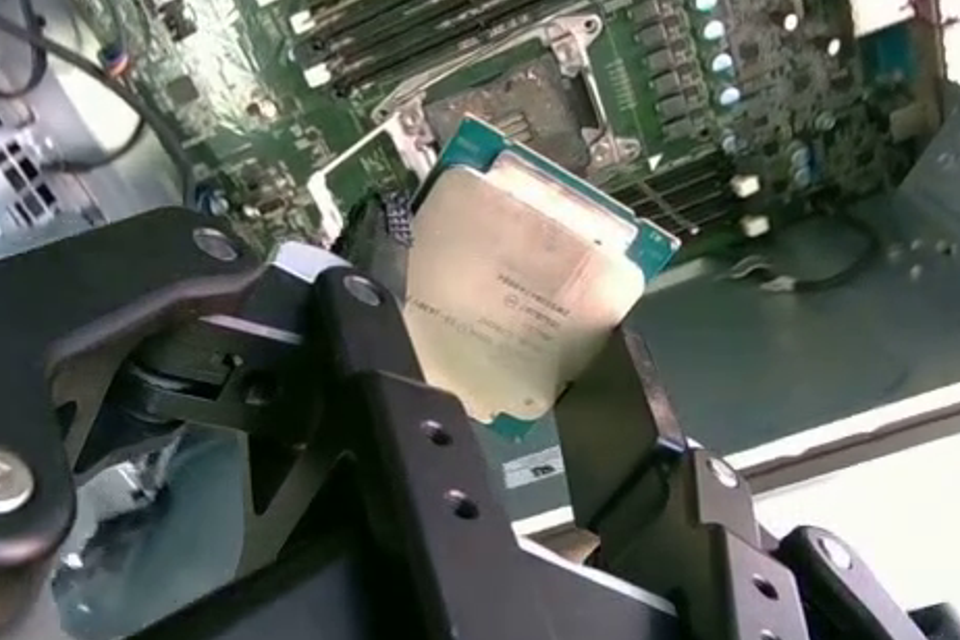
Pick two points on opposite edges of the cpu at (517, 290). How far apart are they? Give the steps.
Physical size ≈ 4.2 cm
Opposite edges: (412, 224), (600, 343)
Size in pixels = √((600 - 412)² + (343 - 224)²) = 222 px
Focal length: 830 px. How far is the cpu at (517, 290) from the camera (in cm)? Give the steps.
Distance = focal length × physical size / size in pixels = 830 × 4.2 / 222 = 15.7 cm
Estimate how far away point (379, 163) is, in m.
0.37
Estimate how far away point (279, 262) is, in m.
0.12
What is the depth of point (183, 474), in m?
0.43
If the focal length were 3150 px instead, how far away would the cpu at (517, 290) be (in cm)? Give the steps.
Distance = focal length × physical size / size in pixels = 3150 × 4.2 / 222 = 59.6 cm
